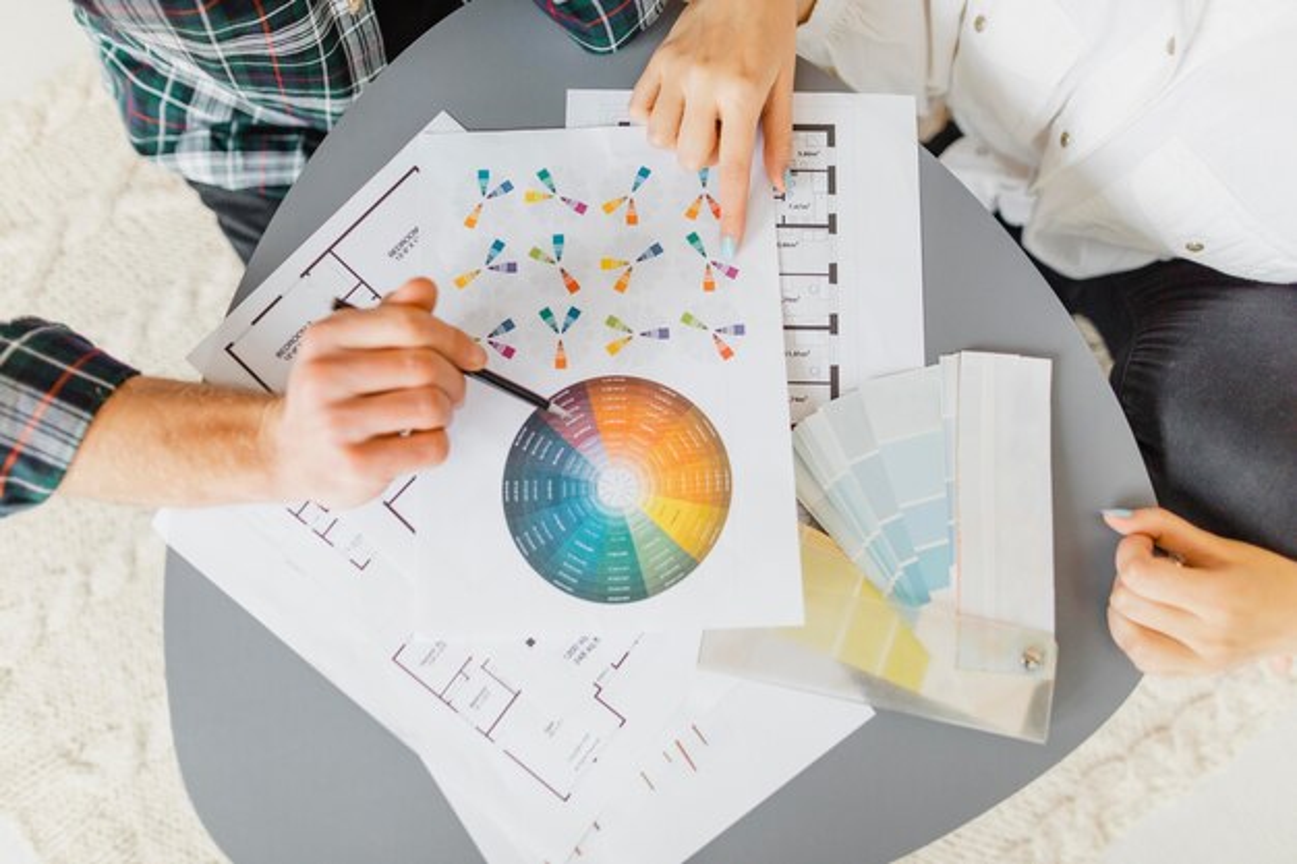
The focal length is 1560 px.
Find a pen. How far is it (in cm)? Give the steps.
Position in the image: (498, 382)
Opposite edges: (334, 301), (570, 417)
Size in the image = √((570 - 334)² + (417 - 301)²) = 263 px
Actual size ≈ 14.8 cm
Depth = focal length × actual size / size in the image = 1560 × 14.8 / 263 = 87.8 cm
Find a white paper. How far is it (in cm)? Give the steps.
Position in the image: (680, 376)
Opposite edges: (423, 139), (722, 624)
Size in the image = √((722 - 423)² + (624 - 139)²) = 570 px
Actual size ≈ 32.3 cm
Depth = focal length × actual size / size in the image = 1560 × 32.3 / 570 = 88.4 cm
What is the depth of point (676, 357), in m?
0.892
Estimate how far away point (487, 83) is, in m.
0.937
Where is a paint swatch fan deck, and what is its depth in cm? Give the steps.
Position in the image: (927, 552)
Opposite edges: (894, 709), (964, 353)
Size in the image = √((964 - 894)² + (709 - 353)²) = 363 px
Actual size ≈ 20.5 cm
Depth = focal length × actual size / size in the image = 1560 × 20.5 / 363 = 88.1 cm
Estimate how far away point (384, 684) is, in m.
0.874
